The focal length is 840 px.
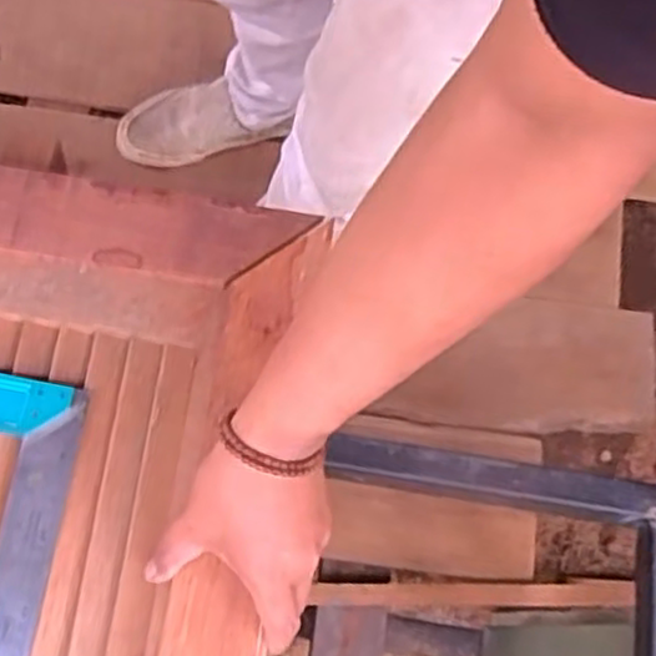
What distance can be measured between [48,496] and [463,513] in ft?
2.20

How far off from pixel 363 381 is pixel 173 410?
19.5 centimetres

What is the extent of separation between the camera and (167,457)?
0.56m

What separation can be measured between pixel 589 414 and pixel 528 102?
0.91 m

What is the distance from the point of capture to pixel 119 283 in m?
0.58

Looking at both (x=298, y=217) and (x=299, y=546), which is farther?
(x=298, y=217)

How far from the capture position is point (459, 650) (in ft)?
3.62

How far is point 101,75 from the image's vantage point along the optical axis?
122.3 centimetres

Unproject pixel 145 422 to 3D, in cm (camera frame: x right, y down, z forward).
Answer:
(-12.6, 6.5, 56.4)

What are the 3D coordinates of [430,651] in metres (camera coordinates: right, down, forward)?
(0.136, 0.430, 1.111)

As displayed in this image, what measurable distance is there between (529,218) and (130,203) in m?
0.33

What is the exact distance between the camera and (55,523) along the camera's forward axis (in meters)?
0.52

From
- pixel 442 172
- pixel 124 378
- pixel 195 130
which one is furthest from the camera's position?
pixel 195 130

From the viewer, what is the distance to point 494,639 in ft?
3.55

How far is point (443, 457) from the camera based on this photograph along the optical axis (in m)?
0.70

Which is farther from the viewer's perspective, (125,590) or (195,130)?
(195,130)

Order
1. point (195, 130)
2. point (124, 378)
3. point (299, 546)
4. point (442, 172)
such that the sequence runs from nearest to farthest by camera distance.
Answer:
1. point (442, 172)
2. point (299, 546)
3. point (124, 378)
4. point (195, 130)

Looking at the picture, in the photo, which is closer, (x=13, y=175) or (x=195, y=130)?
(x=13, y=175)

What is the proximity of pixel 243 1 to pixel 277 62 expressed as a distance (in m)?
0.16

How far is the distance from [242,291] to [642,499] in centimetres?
37.9

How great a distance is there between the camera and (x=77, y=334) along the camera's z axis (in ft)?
1.90

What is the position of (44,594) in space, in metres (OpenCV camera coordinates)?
(-0.181, 0.170, 0.506)

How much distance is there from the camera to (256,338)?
1.870 ft
